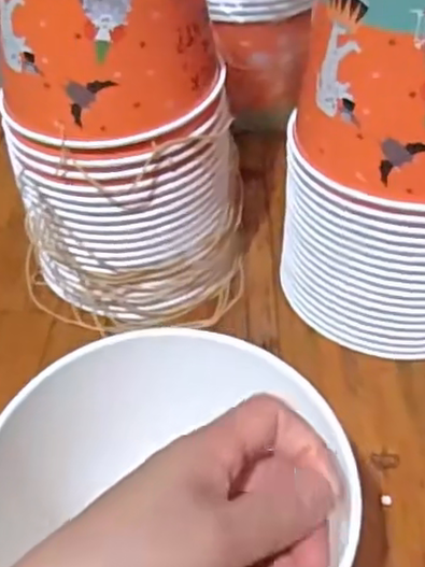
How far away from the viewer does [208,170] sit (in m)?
0.516

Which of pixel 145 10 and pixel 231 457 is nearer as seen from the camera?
pixel 231 457

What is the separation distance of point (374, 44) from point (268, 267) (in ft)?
0.808

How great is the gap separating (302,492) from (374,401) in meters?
0.246

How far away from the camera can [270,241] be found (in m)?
0.624

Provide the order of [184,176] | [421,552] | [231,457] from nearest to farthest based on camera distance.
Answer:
[231,457] < [421,552] < [184,176]

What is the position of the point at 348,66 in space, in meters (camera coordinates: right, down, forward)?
(0.078, -0.126, 0.407)

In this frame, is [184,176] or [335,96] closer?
[335,96]

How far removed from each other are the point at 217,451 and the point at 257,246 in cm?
35.6

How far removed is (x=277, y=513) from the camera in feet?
0.897

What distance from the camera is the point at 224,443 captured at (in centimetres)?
28.0

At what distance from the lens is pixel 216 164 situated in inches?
20.69

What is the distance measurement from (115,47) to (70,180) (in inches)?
3.91

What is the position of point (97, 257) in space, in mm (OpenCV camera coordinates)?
(-84, -19, 513)

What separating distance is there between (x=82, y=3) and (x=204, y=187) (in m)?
0.172

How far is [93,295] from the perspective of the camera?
54.7 centimetres

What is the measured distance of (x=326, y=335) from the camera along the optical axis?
1.808ft

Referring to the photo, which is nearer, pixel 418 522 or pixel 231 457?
pixel 231 457

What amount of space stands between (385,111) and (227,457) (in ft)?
0.751

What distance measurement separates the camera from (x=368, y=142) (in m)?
0.426

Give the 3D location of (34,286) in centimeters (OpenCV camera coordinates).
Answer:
(-14.8, 0.2, 58.9)

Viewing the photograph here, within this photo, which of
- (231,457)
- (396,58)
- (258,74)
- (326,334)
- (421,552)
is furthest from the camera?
(258,74)

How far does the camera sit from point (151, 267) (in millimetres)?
522
